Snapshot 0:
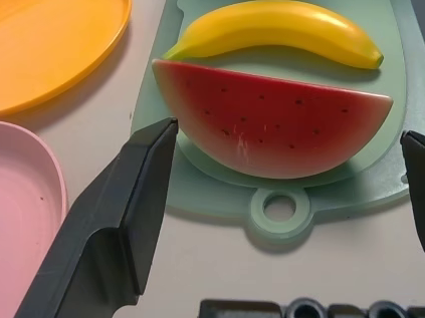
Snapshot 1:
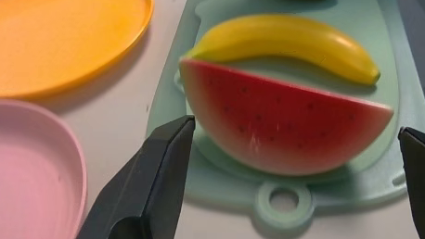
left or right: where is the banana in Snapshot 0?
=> right
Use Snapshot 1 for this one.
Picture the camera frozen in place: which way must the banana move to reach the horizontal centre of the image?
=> left
